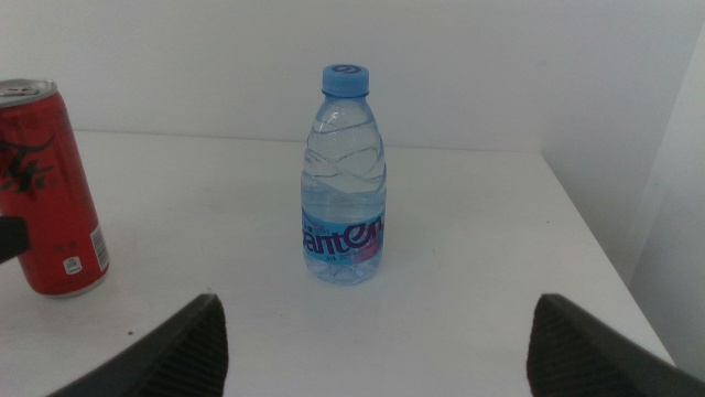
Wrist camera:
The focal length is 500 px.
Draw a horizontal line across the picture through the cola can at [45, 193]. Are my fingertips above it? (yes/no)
no
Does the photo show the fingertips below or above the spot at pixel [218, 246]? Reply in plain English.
The fingertips appear below the spot at pixel [218, 246] in the photo.
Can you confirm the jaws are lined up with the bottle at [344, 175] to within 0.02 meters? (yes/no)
no
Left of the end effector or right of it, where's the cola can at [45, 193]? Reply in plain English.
left
